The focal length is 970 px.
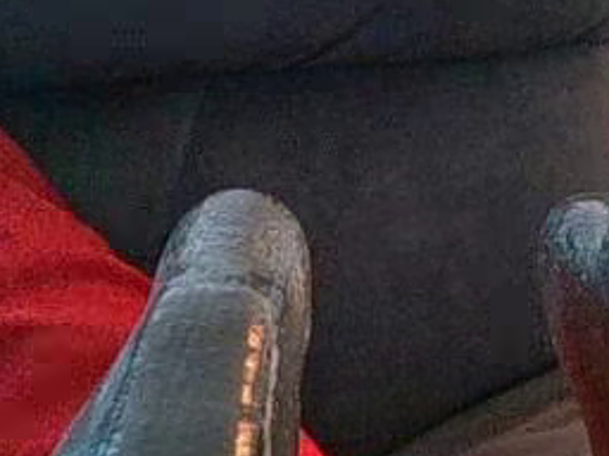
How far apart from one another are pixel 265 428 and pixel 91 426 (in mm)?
11

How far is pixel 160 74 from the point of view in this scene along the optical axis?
0.580 metres

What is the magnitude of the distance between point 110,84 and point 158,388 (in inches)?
21.51

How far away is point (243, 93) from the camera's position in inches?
22.34

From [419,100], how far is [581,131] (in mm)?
93

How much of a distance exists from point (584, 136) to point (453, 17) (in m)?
0.100

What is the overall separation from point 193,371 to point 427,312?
48.5cm

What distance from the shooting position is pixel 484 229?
1.758 feet

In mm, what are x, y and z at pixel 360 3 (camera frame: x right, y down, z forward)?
(31, -125, 534)

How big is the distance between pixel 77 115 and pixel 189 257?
1.757 ft

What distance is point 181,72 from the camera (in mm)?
576

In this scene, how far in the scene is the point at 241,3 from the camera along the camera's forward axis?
0.544 m

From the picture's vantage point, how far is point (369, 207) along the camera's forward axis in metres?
0.543

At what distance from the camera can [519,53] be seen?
539 millimetres

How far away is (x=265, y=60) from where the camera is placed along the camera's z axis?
1.831ft

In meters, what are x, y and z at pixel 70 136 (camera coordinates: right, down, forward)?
(-0.143, -0.056, 0.593)

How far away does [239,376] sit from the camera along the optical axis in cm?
6.4

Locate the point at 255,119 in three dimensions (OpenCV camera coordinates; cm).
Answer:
(-2.8, -6.3, 56.4)
